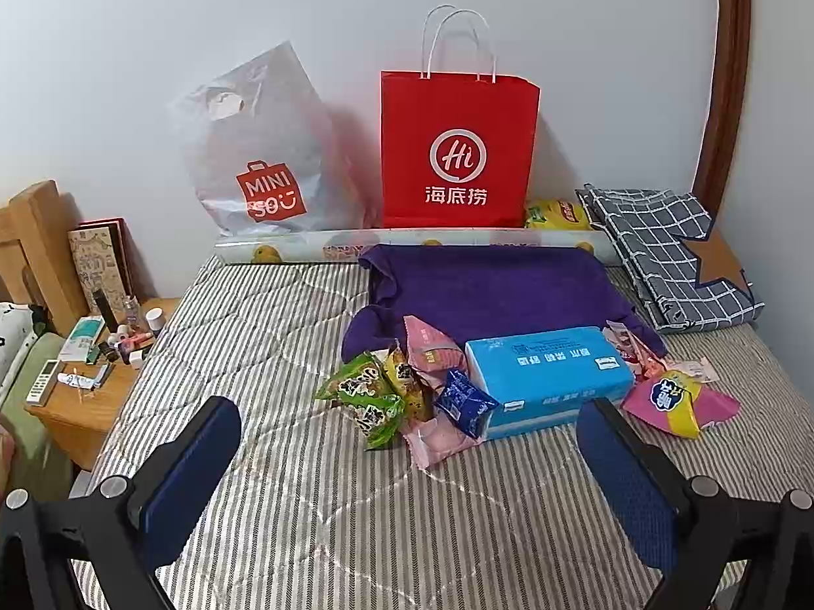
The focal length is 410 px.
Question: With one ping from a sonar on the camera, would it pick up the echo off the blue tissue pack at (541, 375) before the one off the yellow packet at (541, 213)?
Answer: yes

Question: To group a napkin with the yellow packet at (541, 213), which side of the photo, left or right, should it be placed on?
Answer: right

